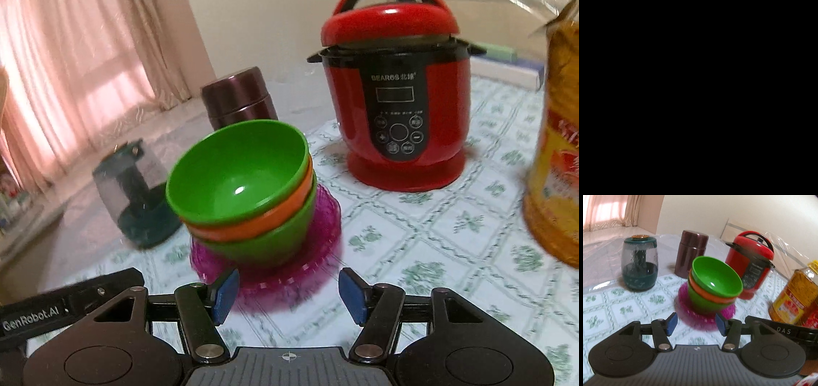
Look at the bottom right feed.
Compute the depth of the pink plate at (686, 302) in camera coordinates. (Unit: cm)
Around 29.3 centimeters
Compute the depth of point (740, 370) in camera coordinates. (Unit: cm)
Around 4.1 centimeters
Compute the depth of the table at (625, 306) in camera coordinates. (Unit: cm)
Around 25.4 centimeters
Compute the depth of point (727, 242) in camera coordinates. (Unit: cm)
Around 45.0 centimeters
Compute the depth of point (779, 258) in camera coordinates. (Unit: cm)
Around 129.6 centimeters
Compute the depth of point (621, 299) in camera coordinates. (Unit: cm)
Around 26.6 centimeters
